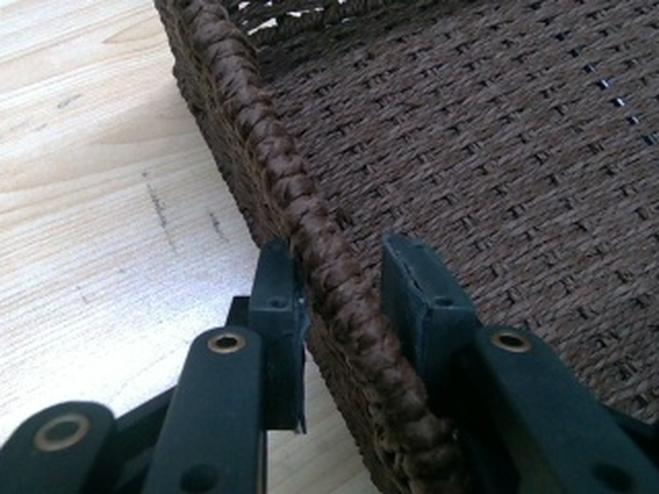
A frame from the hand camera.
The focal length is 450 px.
### How far does the surface at (x=509, y=221) lie from the point of view of this shot?
A) 19.4 cm
B) 8.9 cm
A

### From the surface at (x=509, y=221), how far is the surface at (x=363, y=215)?
A) 6.2 cm
B) 3.3 cm
C) 1.8 cm
A

### depth from camera for the surface at (x=542, y=204)
A) 19.8 cm
B) 42.1 cm
C) 9.3 cm
A

### What is the Euclidean distance between the surface at (x=408, y=155) and the surface at (x=542, y=204)?
A) 26.1 cm
B) 12.6 cm
C) 6.1 cm
C

### The surface at (x=408, y=155) is how far from the camera?
A) 77.2 cm
B) 20.2 cm
C) 10.3 cm
D) 39.5 cm
B

